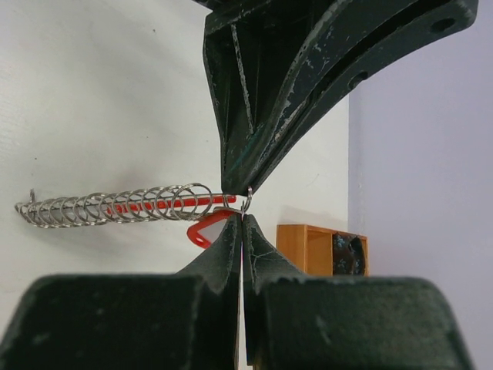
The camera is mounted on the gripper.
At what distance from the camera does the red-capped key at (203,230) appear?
172mm
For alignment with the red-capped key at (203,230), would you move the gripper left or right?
Left
